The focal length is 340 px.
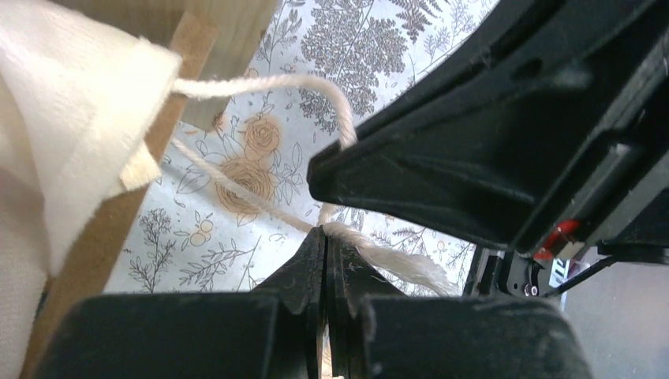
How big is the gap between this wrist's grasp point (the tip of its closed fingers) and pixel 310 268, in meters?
0.06

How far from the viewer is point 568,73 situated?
0.09 metres

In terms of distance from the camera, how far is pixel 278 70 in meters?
0.27

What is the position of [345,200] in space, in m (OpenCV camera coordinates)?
(0.004, 0.003, 0.128)

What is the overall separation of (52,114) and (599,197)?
0.15m

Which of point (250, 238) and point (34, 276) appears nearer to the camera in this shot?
point (34, 276)

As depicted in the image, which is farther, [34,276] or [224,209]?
[224,209]

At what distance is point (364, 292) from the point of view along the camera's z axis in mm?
78

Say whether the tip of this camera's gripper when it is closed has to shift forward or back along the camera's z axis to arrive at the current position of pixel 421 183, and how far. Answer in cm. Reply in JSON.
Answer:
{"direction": "back", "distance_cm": 2.3}

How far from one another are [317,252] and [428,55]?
0.31m

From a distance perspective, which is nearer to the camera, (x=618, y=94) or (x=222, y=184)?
(x=618, y=94)

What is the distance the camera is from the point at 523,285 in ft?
1.19

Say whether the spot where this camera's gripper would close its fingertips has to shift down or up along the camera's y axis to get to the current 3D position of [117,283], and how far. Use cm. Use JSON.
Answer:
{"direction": "down", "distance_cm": 3.6}

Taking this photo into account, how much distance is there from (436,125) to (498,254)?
1.000 feet

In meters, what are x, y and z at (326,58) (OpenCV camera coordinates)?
(-0.009, -0.116, 0.291)

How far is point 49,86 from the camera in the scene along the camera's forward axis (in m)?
0.07

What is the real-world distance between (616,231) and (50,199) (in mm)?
167

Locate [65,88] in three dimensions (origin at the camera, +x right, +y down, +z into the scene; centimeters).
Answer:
(-5.8, -2.2, 7.2)

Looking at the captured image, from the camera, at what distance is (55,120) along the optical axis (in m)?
0.07

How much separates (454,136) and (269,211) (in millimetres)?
166

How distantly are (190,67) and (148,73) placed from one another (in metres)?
0.04

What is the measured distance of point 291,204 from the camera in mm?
262

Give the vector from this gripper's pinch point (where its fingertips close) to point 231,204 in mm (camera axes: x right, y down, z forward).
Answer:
(-72, -11, 92)

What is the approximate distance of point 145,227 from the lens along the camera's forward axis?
8.44 inches

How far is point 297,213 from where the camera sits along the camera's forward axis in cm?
26.3

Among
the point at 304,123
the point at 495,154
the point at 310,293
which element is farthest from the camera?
the point at 304,123

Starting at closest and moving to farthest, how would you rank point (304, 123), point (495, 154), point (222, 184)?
1. point (495, 154)
2. point (222, 184)
3. point (304, 123)
